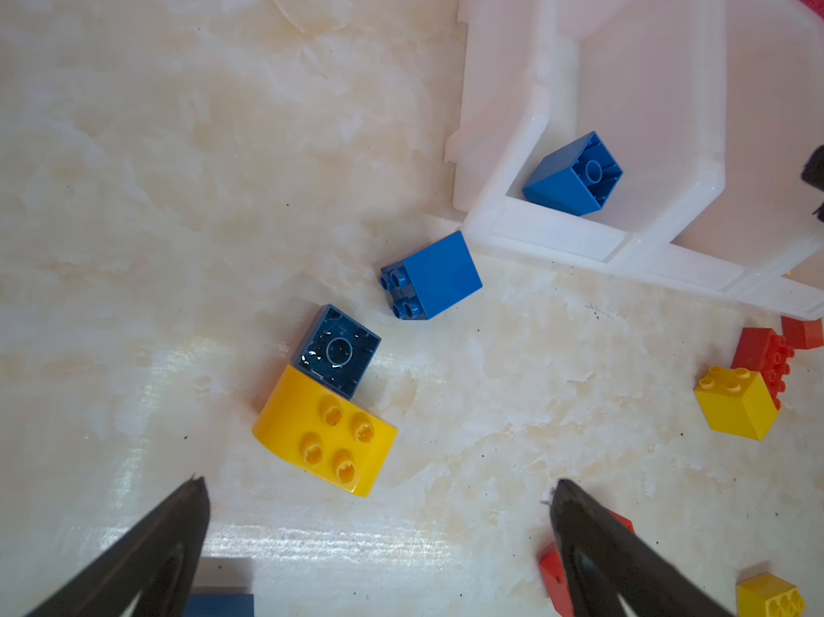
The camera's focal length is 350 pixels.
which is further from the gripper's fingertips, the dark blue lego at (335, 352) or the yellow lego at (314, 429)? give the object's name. The dark blue lego
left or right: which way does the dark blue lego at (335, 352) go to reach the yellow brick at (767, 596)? Right
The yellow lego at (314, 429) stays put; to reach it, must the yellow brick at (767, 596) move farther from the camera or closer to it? Closer
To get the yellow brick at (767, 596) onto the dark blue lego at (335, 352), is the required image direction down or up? Up
